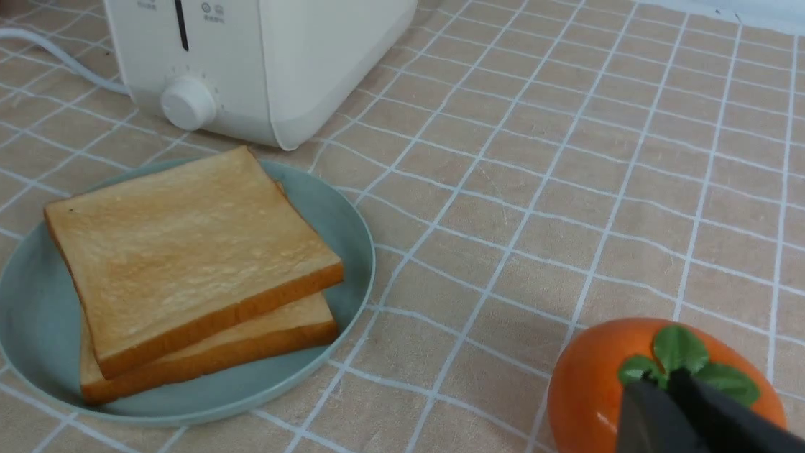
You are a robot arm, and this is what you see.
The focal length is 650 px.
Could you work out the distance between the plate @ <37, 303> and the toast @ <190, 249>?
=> 8.6 cm
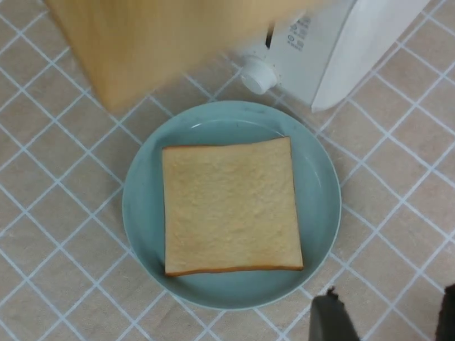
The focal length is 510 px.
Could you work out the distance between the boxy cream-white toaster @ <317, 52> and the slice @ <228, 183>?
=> 12.4 cm
